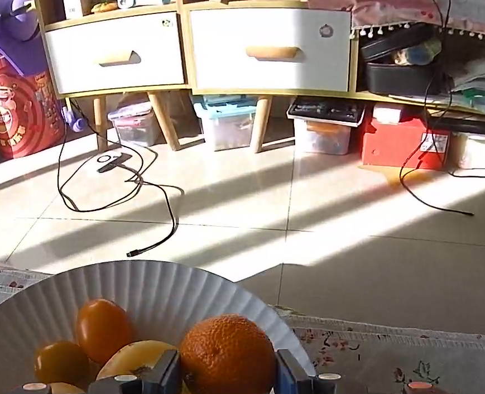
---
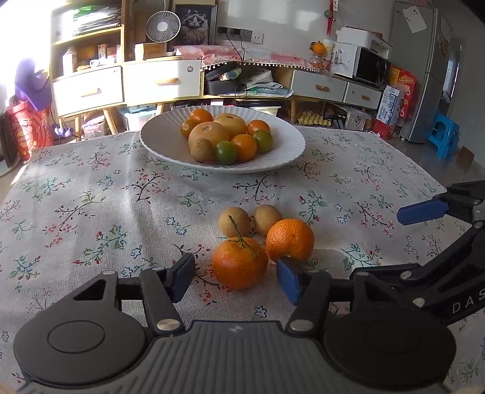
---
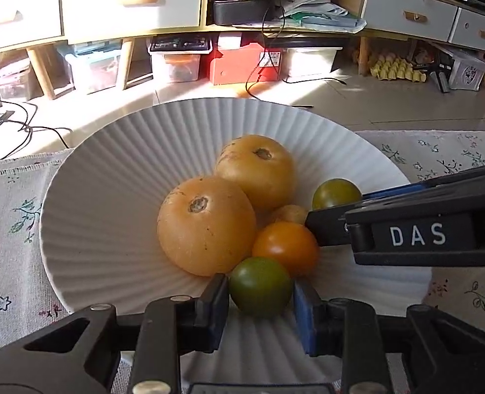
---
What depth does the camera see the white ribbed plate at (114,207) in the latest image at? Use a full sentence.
The distance from the camera to the white ribbed plate at (114,207) in the latest image is 194 mm.

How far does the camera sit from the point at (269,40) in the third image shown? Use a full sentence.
The point at (269,40) in the third image shown appears at a camera distance of 1050 mm.

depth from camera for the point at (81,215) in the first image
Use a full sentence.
The camera sees the point at (81,215) in the first image at a depth of 911 mm.

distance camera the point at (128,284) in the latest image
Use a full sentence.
From the look of it, the point at (128,284) in the latest image is 160 mm from the camera.

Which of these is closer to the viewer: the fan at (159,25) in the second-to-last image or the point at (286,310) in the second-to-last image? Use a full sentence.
Between the fan at (159,25) in the second-to-last image and the point at (286,310) in the second-to-last image, the one that comes first in depth is the point at (286,310) in the second-to-last image.

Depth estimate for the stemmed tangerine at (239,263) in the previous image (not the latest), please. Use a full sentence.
The depth of the stemmed tangerine at (239,263) in the previous image (not the latest) is 136 mm.

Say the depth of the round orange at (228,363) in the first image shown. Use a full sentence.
The round orange at (228,363) in the first image shown is at a depth of 116 mm.

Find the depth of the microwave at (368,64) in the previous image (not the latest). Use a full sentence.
Relative to the camera, the microwave at (368,64) in the previous image (not the latest) sits at a depth of 1168 mm.

